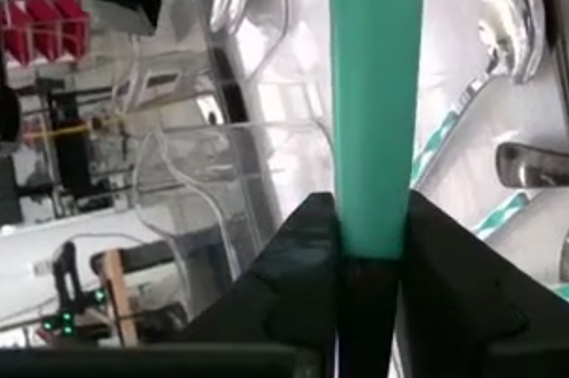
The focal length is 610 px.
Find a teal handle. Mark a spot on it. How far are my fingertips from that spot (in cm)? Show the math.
Where the fingertips would meet: pixel (368, 219), depth ~ 11.0 cm
Teal handle: pixel (388, 53), depth ~ 9.4 cm
Forward = object depth - fingertip depth = 9.4 - 11.0 = -1.6 cm
Right of the fingertips ~ 0.2 cm
Down from the fingertips ~ -2.8 cm
Total distance = sqrt(forward**2 + right**2 + down**2) = sqrt((-1.6)**2 + 0.2**2 + (-2.8)**2) = 3.2 cm
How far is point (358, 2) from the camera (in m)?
0.093
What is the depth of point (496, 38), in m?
0.220
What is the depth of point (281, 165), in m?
0.478
